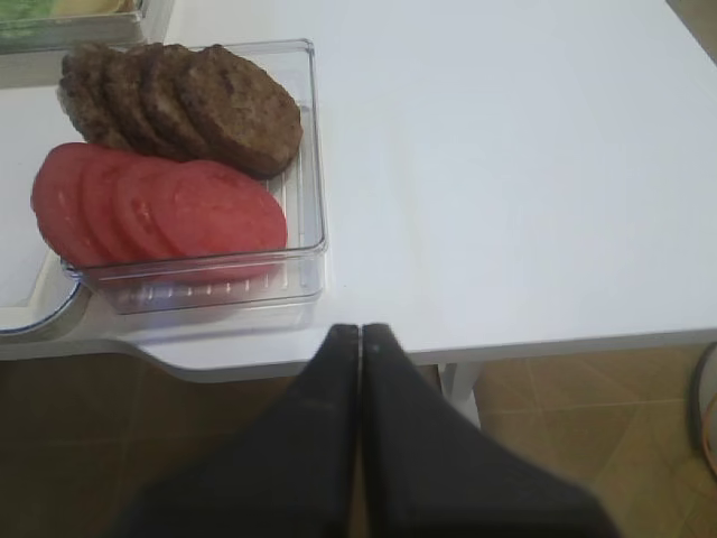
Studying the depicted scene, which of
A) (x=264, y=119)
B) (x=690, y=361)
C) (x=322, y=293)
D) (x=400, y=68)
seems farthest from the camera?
(x=690, y=361)

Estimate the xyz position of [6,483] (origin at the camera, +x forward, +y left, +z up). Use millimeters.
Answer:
(1042, 674, -439)

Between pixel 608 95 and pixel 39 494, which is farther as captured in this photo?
pixel 39 494

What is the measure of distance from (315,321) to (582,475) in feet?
3.00

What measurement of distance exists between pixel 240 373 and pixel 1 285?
15.7 centimetres

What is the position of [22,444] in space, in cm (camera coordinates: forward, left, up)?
(108.6, 66.7, -37.9)

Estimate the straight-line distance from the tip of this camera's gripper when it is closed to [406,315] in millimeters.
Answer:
189

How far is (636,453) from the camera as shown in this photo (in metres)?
1.04

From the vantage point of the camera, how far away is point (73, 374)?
117.4cm

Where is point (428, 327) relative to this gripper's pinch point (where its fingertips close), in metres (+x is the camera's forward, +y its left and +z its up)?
(0.182, -0.038, -0.017)

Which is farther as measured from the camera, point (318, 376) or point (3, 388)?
point (3, 388)

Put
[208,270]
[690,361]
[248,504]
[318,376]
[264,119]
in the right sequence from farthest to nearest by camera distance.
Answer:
[690,361], [264,119], [208,270], [318,376], [248,504]

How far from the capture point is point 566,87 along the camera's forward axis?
0.43 m

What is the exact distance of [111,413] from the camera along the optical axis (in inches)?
44.10

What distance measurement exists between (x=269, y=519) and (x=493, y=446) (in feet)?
0.11

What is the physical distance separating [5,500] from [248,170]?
1.03m

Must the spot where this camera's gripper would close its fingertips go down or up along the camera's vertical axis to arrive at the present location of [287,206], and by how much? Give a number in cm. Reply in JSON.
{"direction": "up", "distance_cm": 5.5}

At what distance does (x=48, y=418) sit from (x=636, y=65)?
1191mm

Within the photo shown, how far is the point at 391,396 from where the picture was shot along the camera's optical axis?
0.279 ft

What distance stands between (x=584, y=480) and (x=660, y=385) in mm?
270

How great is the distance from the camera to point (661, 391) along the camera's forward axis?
3.653 ft

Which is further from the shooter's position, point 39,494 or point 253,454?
point 39,494

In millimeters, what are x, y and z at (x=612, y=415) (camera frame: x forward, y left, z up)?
(1088, -495, -322)

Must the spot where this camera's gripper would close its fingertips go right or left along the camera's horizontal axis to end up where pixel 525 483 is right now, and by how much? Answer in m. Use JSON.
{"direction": "right", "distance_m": 0.018}

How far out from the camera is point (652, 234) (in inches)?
13.40

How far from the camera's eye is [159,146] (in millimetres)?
332

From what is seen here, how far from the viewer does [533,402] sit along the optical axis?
1.10 meters
